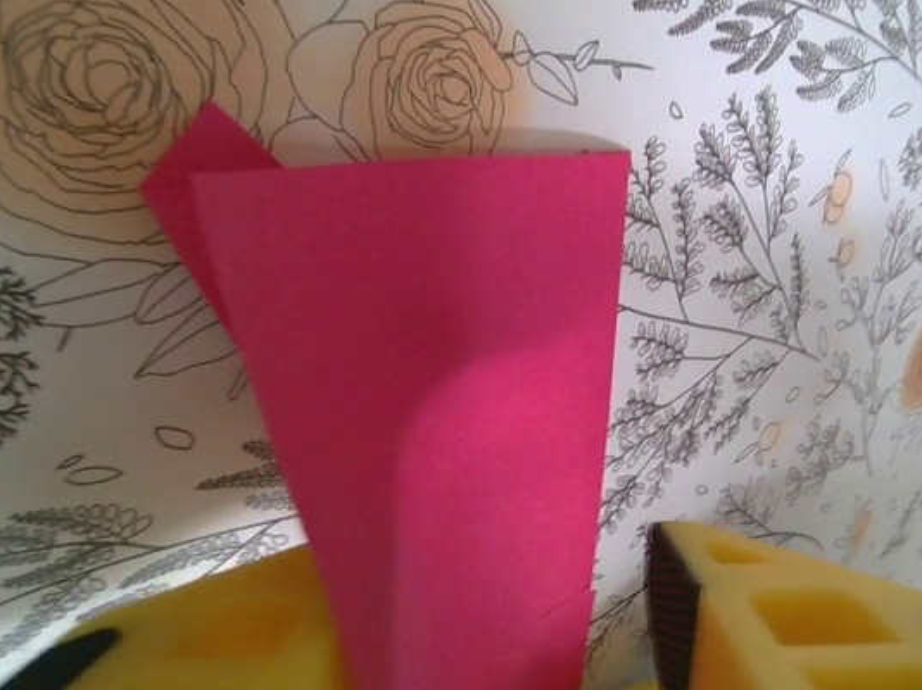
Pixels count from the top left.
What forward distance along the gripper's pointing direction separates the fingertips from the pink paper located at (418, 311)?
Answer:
0.8 inches.
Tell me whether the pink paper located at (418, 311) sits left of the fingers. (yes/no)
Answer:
Yes.
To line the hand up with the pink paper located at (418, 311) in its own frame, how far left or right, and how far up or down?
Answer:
0.6 inches to the left, then 1.1 inches up.
